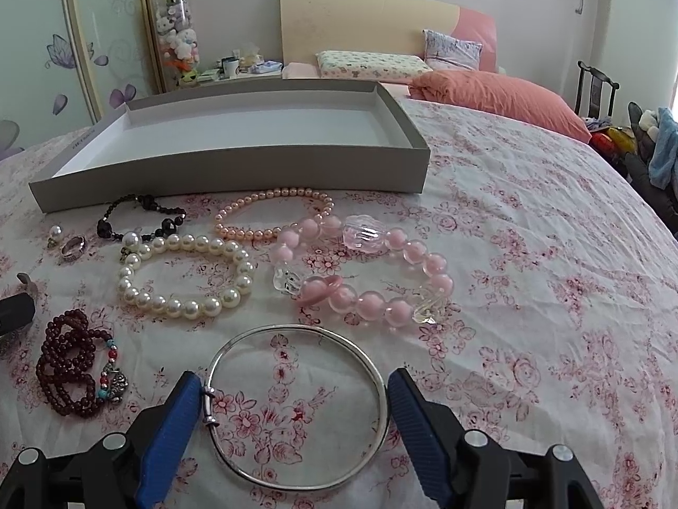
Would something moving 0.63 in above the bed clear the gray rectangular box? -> No.
